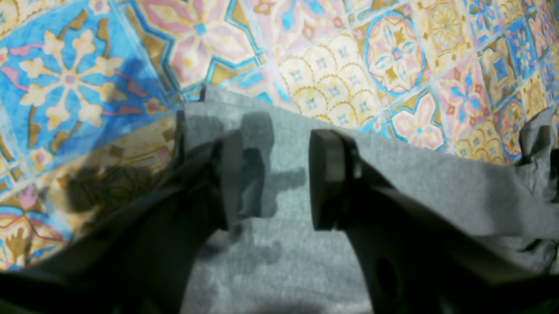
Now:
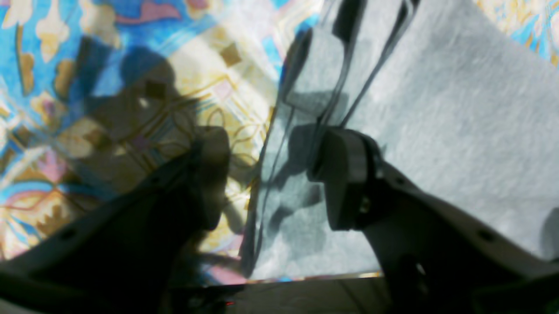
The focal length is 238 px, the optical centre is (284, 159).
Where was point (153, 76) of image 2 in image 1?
[117, 143]
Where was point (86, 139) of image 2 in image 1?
[58, 180]
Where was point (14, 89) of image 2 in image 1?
[21, 142]
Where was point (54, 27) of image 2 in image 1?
[60, 112]
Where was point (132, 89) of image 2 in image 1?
[101, 150]
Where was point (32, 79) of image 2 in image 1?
[36, 139]
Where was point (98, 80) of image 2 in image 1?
[80, 143]
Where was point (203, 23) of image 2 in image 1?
[154, 117]
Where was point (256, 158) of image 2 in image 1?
hidden
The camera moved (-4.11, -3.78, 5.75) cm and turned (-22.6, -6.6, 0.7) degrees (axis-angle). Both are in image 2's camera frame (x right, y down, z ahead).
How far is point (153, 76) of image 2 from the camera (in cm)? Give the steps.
Match in image 1: (117, 143)
Lens distortion: small
Corrected for the turn = (117, 143) rotated by (22.6, 6.6, -0.7) degrees = (139, 48)
Disparity in y = 48 − 76 = -28 px
Pixels from centre = 48 − 159 = -111 px
Depth = (focal length × move down − pixels from centre × move ahead) / disparity = (238 × (-3.78) − (-111) × 5.75) / (-28) = (-899.64 − (-638.25)) / (-28) = -261.39 / (-28) = 9.3 cm
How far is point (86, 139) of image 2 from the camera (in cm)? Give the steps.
Match in image 1: (58, 180)
Lens distortion: small
Corrected for the turn = (58, 180) rotated by (22.6, 6.6, -0.7) degrees = (97, 89)
Disparity in y = 89 − 139 = -50 px
Pixels from centre = 89 − 159 = -70 px
Depth = (focal length × move down − pixels from centre × move ahead) / disparity = (238 × (-3.78) − (-70) × 5.75) / (-50) = (-899.64 − (-402.5)) / (-50) = -497.14 / (-50) = 9.9 cm
